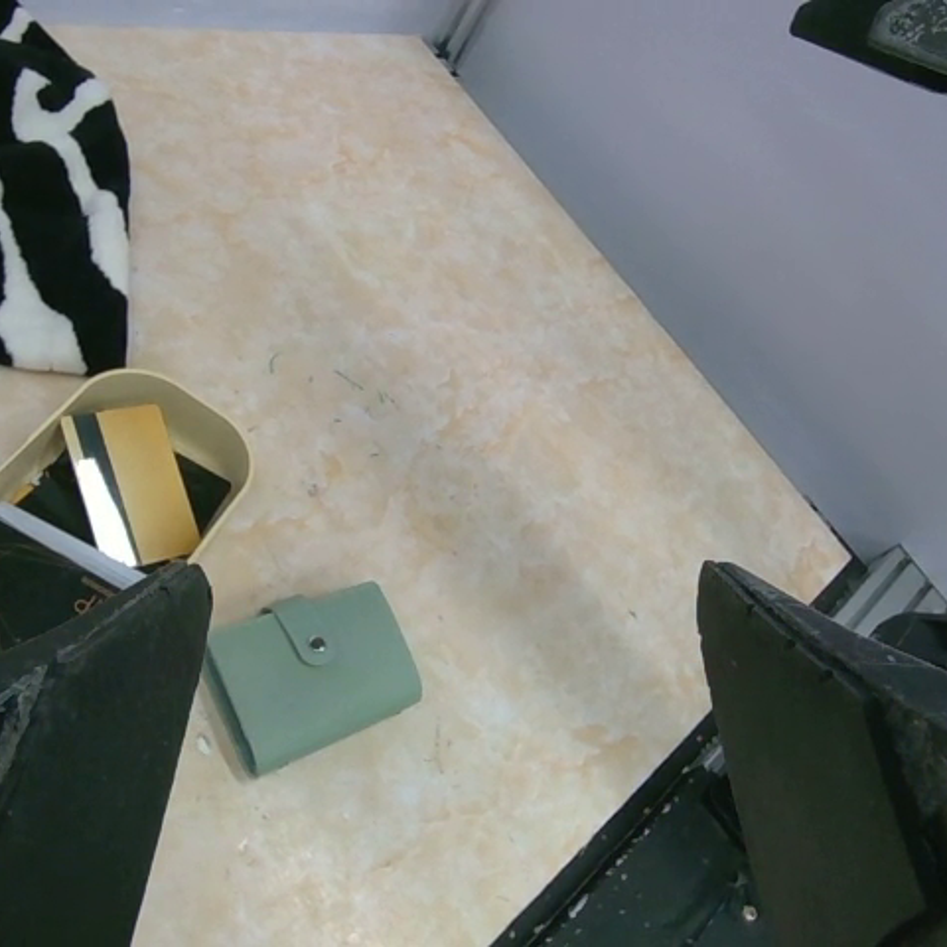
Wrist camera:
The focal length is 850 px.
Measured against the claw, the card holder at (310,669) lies left.
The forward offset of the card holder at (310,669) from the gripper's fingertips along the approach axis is 13.0 cm.
